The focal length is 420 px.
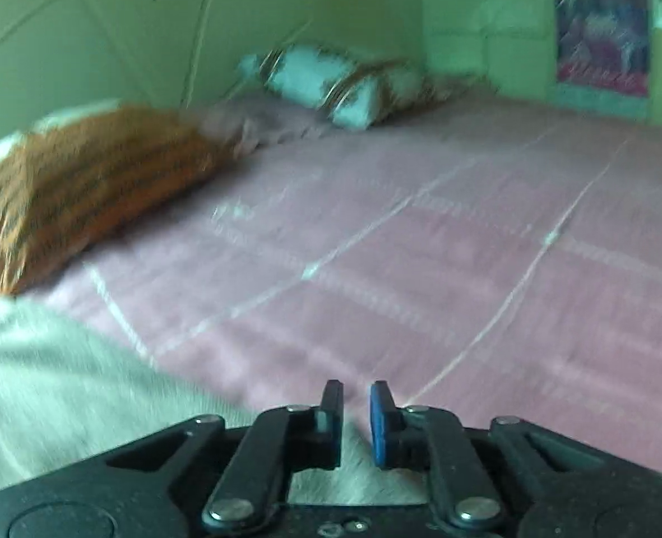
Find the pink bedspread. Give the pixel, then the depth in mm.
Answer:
(478, 257), 349 mm

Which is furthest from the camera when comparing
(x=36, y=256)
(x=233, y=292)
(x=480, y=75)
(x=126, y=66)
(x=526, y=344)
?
(x=480, y=75)

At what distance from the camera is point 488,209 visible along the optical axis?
42.2cm

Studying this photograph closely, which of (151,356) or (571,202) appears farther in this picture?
(571,202)

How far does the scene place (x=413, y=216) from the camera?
426mm

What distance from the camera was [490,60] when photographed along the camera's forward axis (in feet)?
4.949

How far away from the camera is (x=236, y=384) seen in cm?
26.0

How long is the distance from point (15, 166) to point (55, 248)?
0.505 ft

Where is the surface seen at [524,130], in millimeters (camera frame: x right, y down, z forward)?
(362, -269, 709)

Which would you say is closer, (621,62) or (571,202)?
(571,202)

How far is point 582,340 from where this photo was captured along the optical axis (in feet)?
0.813

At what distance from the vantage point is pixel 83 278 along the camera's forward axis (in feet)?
1.373

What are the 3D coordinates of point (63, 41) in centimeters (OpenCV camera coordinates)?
(-61.0, -51.7, 69.9)

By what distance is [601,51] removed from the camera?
3.860 ft

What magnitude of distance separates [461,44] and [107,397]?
5.986ft

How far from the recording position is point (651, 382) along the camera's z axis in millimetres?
204

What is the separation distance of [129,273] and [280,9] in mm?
1044

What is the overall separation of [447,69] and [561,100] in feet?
1.702
